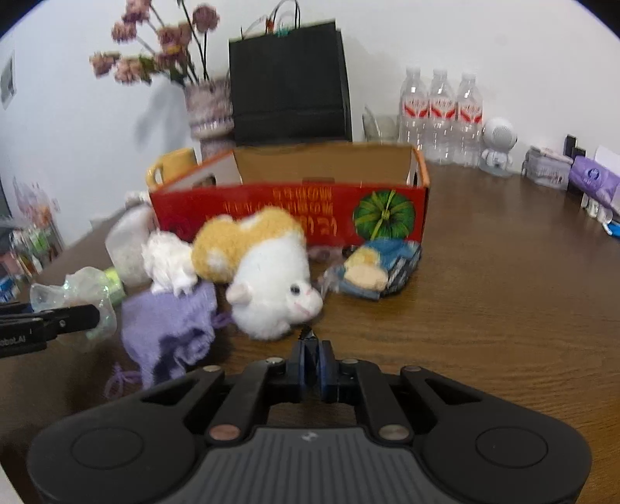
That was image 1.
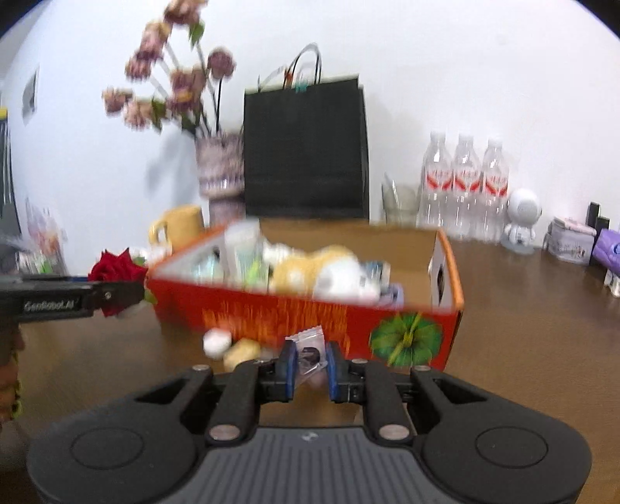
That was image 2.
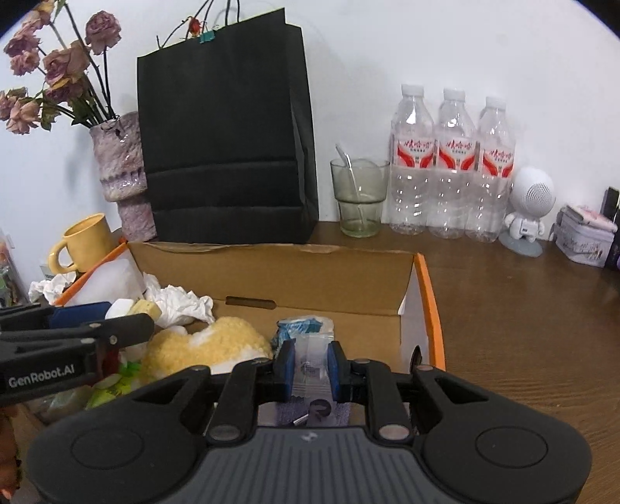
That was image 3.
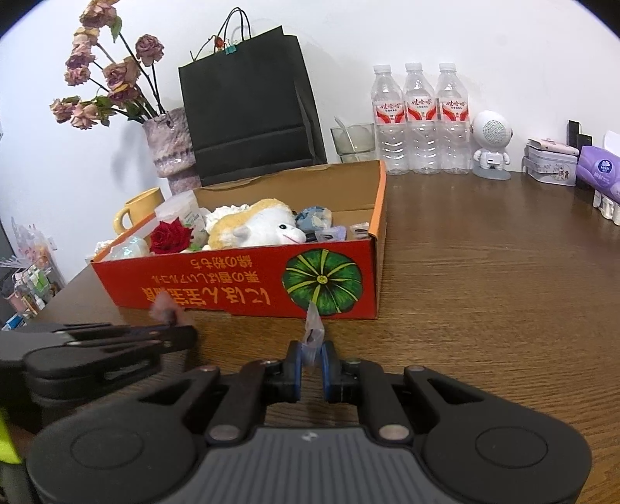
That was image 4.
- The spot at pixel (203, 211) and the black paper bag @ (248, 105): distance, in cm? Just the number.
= 24.3
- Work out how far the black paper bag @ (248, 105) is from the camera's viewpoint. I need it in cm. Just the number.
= 45.9
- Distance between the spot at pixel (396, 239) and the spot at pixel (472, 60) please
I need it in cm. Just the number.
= 45.3
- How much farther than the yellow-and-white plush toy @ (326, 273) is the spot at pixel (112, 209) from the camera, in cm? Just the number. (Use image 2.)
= 65.3
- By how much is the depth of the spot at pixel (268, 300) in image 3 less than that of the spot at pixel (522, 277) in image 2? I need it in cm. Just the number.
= 9.3
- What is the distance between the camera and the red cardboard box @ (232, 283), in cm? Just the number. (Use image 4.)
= 22.6
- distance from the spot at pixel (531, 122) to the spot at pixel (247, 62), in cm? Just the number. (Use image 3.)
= 43.4
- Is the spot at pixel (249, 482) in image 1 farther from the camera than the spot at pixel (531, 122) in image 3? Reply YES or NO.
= NO
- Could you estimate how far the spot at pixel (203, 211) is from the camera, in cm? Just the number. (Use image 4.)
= 38.5
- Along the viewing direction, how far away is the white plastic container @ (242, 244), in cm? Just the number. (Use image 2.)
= 36.3
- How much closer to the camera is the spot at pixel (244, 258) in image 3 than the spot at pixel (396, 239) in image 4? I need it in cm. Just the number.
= 4.6
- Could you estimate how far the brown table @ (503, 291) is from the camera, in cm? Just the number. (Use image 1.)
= 22.0
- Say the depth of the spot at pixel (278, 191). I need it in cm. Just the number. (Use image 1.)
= 27.3
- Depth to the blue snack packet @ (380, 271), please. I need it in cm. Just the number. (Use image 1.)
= 22.4
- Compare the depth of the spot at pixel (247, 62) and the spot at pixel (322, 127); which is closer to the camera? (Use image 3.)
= spot at pixel (247, 62)
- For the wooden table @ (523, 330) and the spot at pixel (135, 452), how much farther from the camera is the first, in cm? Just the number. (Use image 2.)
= 22.8
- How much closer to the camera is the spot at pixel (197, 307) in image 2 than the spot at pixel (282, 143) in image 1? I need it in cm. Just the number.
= 30.1
